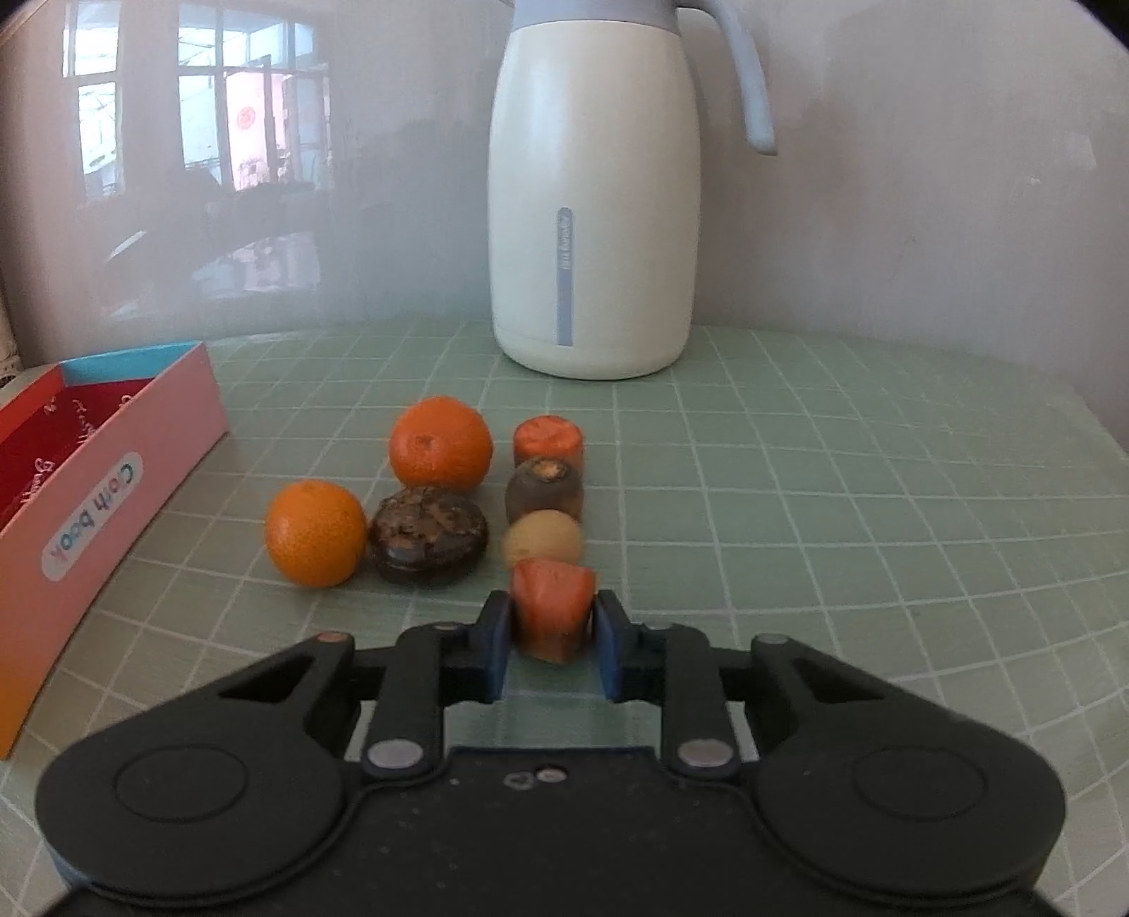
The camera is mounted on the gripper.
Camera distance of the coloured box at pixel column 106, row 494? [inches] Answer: 6.7 in
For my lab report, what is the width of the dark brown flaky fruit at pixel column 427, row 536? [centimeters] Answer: 4.1 cm
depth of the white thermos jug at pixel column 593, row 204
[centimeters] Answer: 24.1 cm
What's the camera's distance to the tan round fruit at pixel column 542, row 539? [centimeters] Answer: 16.3 cm
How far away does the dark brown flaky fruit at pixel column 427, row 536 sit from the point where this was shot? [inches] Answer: 6.7 in
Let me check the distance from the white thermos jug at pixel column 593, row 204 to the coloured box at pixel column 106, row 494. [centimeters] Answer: 27.0 cm
